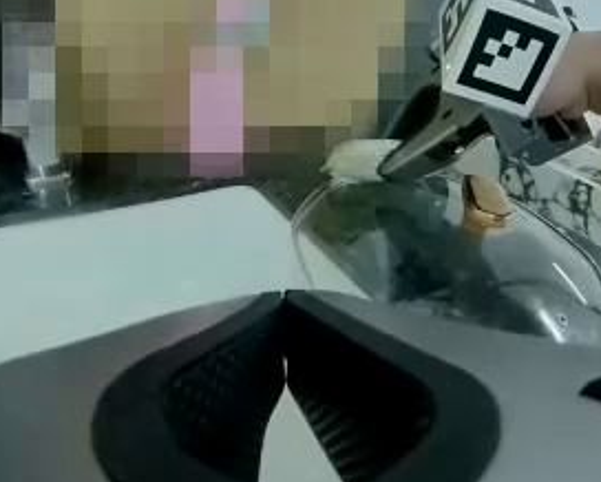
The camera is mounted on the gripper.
* **the lid located at (511, 264) vs the surface at (25, 317) closest:** the surface at (25, 317)
* **camera depth of the surface at (140, 270):** 0.25 m
* **camera-nearest of the surface at (144, 297) and the surface at (496, 49):** the surface at (496, 49)
* **the surface at (27, 34) camera distance:** 0.20 m
* **the surface at (23, 299) depth from viewpoint:** 0.20 m
